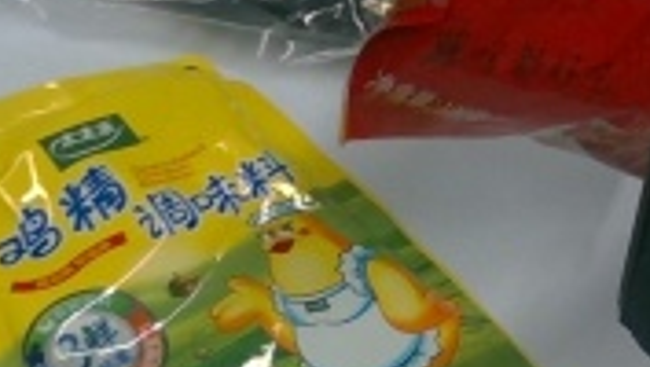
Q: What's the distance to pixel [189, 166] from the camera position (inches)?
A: 11.0
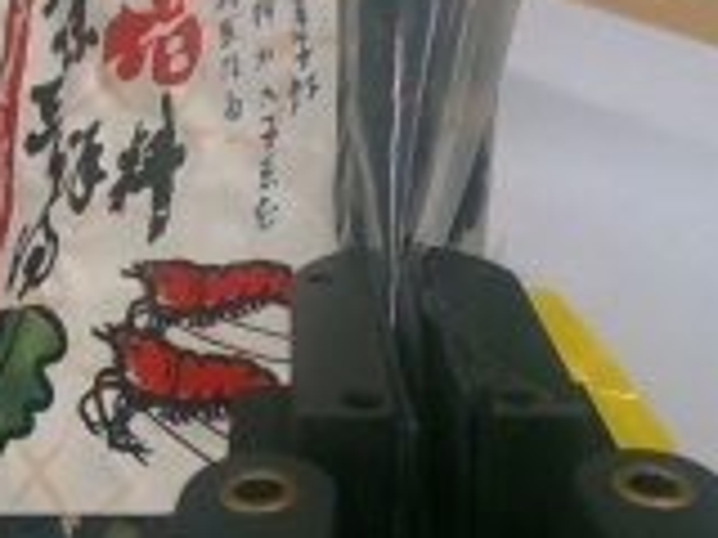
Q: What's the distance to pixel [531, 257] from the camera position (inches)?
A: 14.9
